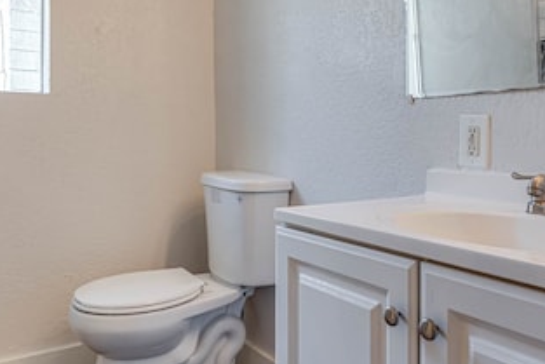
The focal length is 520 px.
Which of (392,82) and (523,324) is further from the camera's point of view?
(392,82)

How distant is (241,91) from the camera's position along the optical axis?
81.5 inches

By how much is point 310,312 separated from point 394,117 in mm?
622

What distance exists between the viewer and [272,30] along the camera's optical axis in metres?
1.85

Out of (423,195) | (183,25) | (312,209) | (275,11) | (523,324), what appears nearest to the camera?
(523,324)

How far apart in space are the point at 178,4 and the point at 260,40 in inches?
17.6

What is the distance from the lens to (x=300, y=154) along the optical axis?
1.75 m

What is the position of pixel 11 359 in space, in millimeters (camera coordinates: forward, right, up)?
(1967, -902, -609)

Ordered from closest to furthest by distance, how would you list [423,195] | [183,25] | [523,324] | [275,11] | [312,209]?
1. [523,324]
2. [312,209]
3. [423,195]
4. [275,11]
5. [183,25]

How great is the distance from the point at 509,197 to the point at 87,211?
153 cm

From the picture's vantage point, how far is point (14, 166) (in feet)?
6.24

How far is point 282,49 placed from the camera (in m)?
1.80

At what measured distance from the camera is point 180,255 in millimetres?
2249

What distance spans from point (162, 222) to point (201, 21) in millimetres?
856

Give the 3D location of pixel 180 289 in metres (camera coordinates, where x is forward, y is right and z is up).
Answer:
(1.72, -0.29, -0.34)

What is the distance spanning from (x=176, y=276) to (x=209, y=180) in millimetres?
349

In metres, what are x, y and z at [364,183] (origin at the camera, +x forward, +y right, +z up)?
(1.52, 0.28, 0.00)

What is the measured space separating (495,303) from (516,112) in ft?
1.92

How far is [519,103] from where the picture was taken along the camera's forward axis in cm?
109

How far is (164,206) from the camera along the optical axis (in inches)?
86.1

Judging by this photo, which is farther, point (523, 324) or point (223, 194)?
point (223, 194)

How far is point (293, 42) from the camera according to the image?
5.71 feet
